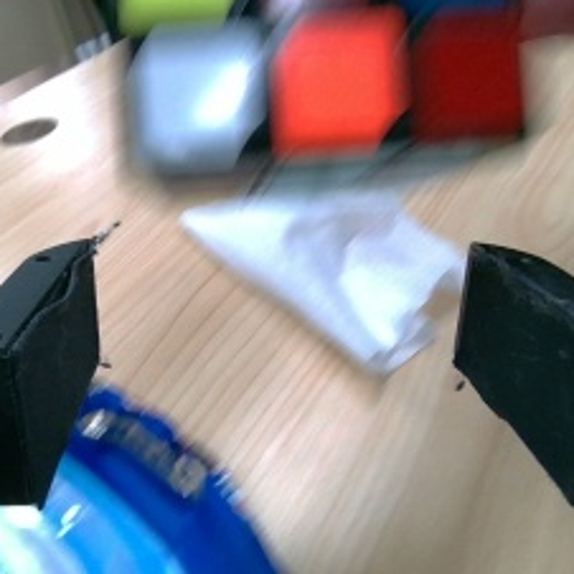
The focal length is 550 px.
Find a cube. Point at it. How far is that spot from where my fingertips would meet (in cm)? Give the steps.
Where the fingertips would meet: at (272, 279), depth ≈ 11.2 cm
Cube: at (333, 80), depth ≈ 10.2 cm
Forward = object depth − fingertip depth = 10.2 − 11.2 = -1.0 cm
Right of the fingertips ≈ 1.1 cm
Down from the fingertips ≈ -3.7 cm
Total distance = √(forward² + right² + down²) = √((-1.0)² + 1.1² + (-3.7)²) = 4.0 cm
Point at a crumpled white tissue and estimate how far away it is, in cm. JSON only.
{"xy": [346, 270], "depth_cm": 25.5}
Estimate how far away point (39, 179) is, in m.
0.385
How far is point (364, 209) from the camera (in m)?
0.287
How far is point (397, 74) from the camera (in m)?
0.103
